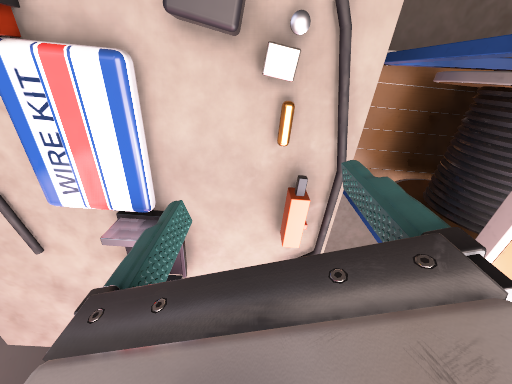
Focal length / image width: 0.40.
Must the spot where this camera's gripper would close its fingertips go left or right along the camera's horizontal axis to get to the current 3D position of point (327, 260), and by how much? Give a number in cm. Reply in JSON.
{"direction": "right", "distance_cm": 1.6}

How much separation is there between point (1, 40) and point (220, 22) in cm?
28.3

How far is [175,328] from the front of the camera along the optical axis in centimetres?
5.5

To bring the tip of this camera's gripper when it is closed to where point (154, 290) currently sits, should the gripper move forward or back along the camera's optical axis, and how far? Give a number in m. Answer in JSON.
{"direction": "back", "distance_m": 0.085}

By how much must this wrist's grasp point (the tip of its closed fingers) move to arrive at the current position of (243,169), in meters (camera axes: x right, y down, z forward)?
(-0.026, -0.042, 0.241)

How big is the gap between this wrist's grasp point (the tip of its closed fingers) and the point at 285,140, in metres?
0.217

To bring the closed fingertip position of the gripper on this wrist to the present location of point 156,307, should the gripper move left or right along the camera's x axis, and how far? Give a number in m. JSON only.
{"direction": "left", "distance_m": 0.032}

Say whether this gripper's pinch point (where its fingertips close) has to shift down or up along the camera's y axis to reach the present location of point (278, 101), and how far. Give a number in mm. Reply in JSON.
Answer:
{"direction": "up", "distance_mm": 142}

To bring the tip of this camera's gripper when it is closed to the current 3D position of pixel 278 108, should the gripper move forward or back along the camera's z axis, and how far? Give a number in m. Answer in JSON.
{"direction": "forward", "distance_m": 0.191}

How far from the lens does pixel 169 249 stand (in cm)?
12.6

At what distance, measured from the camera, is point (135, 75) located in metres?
0.316

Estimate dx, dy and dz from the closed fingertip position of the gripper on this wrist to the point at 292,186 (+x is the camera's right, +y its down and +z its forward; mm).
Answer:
(65, -12, 257)

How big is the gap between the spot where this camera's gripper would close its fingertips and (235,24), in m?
0.227

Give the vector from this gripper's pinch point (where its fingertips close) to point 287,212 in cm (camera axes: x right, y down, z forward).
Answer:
(5.4, 3.6, 24.2)

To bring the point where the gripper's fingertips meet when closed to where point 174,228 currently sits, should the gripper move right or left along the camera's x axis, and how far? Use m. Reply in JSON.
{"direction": "left", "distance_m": 0.055}

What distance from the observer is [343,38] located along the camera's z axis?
0.287 metres

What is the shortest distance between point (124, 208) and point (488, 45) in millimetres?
717

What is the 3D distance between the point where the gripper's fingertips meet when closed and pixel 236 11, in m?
0.233

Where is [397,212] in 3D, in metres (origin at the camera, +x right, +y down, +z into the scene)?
(0.057, 0.008, 0.088)

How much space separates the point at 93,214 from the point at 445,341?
0.545 metres
